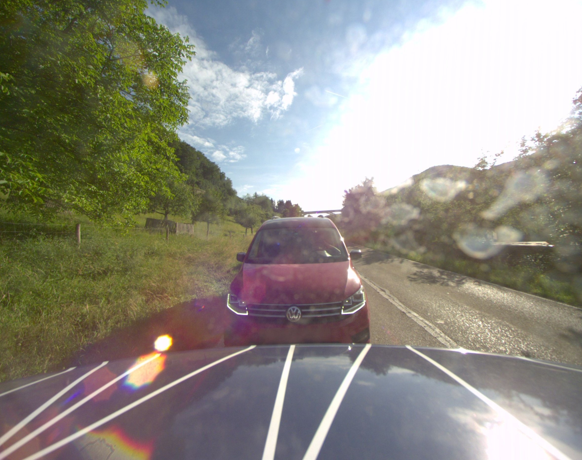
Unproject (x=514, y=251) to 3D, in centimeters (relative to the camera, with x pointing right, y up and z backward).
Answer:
(909, -86, -898)

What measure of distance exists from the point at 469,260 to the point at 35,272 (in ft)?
46.2

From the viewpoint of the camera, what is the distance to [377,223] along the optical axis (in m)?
25.5

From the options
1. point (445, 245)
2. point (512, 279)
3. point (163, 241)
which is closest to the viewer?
point (512, 279)

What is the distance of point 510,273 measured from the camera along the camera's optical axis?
6949 mm

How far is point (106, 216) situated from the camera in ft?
24.2

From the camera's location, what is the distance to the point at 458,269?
25.2ft

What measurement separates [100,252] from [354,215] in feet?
84.1

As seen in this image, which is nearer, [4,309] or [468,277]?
[4,309]

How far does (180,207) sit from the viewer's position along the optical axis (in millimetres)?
17096

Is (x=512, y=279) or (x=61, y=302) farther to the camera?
(x=512, y=279)

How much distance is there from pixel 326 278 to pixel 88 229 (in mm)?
11275

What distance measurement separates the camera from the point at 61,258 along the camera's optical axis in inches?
216

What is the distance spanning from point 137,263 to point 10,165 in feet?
11.8

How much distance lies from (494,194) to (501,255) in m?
9.93

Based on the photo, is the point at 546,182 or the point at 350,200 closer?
the point at 546,182

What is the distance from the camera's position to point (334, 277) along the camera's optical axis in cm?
288

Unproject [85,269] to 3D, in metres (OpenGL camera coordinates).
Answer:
(-5.03, -0.97, -5.54)

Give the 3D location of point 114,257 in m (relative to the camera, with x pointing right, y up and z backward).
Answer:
(-5.33, -0.83, -6.82)

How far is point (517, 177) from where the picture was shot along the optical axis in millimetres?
8064

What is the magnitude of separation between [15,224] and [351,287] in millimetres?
12086

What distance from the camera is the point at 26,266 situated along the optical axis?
15.4 ft

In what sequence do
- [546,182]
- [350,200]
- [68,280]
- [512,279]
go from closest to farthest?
[68,280] → [512,279] → [546,182] → [350,200]
